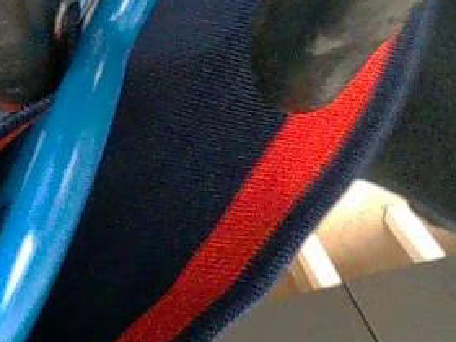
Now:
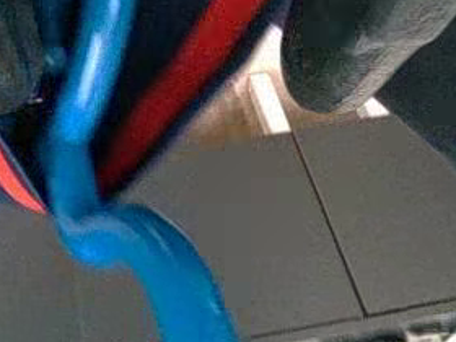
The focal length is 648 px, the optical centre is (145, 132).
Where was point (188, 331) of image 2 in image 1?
moved
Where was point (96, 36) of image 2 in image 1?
moved
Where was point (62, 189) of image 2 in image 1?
moved
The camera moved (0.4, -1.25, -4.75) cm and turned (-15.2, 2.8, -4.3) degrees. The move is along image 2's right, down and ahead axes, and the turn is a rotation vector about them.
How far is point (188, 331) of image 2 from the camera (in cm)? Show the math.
Match in image 1: it moved, so can't triangulate
Depth by eye: about 7.7 cm
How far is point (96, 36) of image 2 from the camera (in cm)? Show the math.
Match in image 1: it moved, so can't triangulate
Depth by eye: about 8.9 cm
